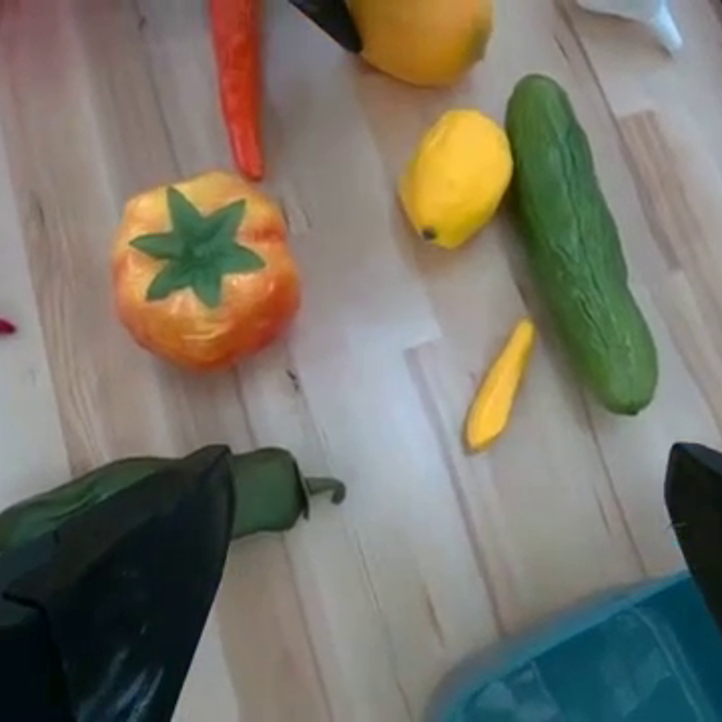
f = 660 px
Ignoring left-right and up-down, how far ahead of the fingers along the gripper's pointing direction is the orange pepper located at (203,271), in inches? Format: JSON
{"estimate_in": 5.7}
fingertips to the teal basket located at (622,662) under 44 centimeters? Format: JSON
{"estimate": true}
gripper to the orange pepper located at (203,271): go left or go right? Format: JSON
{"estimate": "left"}
